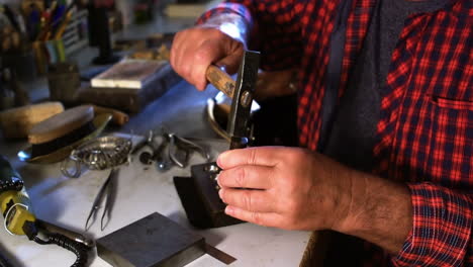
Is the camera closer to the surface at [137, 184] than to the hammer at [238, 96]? no
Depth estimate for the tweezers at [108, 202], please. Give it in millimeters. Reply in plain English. The tweezers at [108, 202] sits 883 mm from the camera.
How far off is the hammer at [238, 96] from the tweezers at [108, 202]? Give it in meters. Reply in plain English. Straight-line distance, the tweezers at [108, 202] to the hammer at [238, 96]: 0.224 m.
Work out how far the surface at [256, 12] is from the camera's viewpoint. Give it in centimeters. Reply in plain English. The distance between the lens and the surface at [256, 12] is 117.3 cm.
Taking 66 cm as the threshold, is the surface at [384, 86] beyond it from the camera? yes
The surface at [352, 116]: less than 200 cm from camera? yes
